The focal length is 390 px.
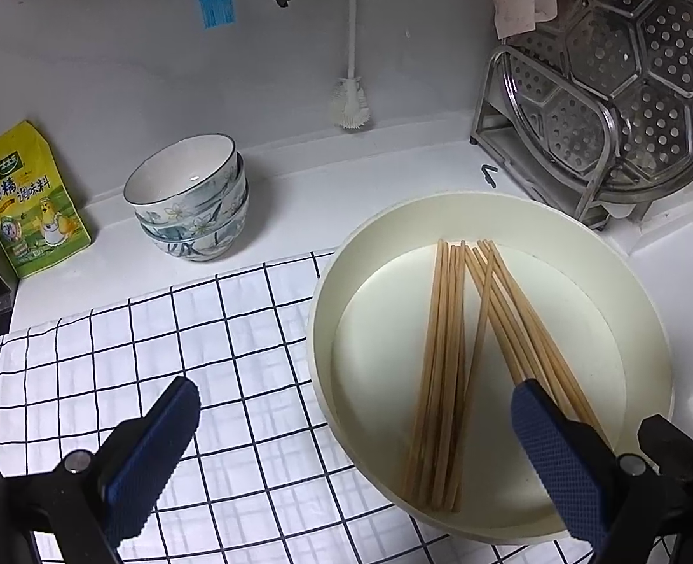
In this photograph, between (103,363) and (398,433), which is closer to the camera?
(398,433)

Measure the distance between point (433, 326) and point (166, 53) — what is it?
0.37m

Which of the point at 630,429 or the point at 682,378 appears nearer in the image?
the point at 630,429

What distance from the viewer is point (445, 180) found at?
1.541ft

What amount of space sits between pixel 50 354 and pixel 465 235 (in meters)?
0.43

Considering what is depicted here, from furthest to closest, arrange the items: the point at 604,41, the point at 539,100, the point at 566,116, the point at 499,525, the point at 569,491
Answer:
the point at 539,100, the point at 566,116, the point at 604,41, the point at 499,525, the point at 569,491

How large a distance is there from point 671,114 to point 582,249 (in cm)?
16.3

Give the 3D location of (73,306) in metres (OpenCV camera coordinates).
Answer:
(-0.303, 0.029, 0.354)

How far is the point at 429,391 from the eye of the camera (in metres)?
0.28

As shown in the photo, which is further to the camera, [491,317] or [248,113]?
[248,113]

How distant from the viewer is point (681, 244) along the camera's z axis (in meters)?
0.40

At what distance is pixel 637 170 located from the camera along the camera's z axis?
0.966 feet

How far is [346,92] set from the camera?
409 mm

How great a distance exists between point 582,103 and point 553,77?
41 mm

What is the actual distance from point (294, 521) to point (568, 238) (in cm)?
33.7

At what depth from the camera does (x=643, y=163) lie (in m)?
0.28

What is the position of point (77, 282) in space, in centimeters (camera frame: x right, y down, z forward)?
(-31.3, 0.2, 37.4)

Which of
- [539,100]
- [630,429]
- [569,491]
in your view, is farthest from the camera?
[539,100]

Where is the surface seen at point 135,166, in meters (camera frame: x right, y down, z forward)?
(-0.248, -0.133, 0.393)

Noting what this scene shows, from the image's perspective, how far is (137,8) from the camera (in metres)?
0.27

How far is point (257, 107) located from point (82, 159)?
21.7cm

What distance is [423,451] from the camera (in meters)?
0.25

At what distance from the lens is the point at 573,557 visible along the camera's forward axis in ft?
0.68
